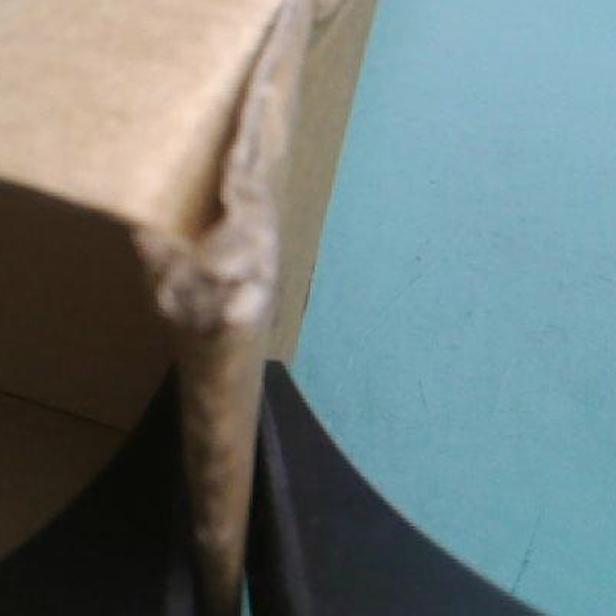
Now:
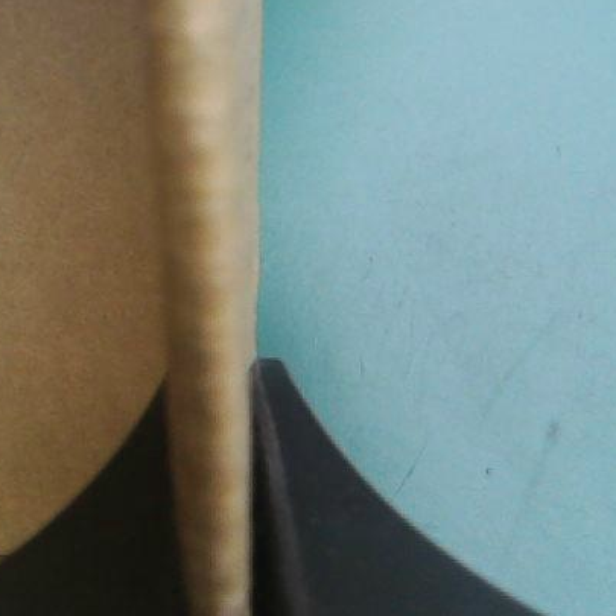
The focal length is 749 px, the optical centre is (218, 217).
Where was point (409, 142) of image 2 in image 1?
[435, 106]
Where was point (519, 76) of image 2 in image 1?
[556, 48]
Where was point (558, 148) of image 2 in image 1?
out of view
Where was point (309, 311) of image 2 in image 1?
[319, 296]
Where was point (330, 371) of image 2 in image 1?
[358, 380]
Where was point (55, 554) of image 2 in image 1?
on the gripper
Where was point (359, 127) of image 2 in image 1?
[369, 89]
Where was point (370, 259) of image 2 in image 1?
[400, 233]
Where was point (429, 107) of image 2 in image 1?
[454, 72]
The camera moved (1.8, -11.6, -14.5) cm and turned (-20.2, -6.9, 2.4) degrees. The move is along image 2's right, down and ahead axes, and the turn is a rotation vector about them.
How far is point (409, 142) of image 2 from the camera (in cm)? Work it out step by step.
Same point in image 1: (435, 106)
Lens distortion: small
With the camera's turn undone = (435, 106) rotated by (20.2, 6.9, -2.4) degrees = (563, -219)
Disparity in y = -219 - 142 = -361 px
Pixels from centre = -219 - 217 = -436 px
Depth = (focal length × move down - pixels from centre × move ahead) / disparity = (749 × (-11.6) - (-436) × (-14.5)) / (-361) = (-8688.4 - 6322) / (-361) = -15010.4 / (-361) = 41.6 cm
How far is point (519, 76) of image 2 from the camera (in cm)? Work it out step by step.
Same point in image 1: (556, 48)
Lens distortion: small
With the camera's turn undone = (556, 48) rotated by (20.2, 6.9, -2.4) degrees = (729, -316)
Disparity in y = -316 - 76 = -392 px
Pixels from centre = -316 - 217 = -533 px
Depth = (focal length × move down - pixels from centre × move ahead) / disparity = (749 × (-11.6) - (-533) × (-14.5)) / (-392) = (-8688.4 - 7728.5) / (-392) = -16416.9 / (-392) = 41.9 cm
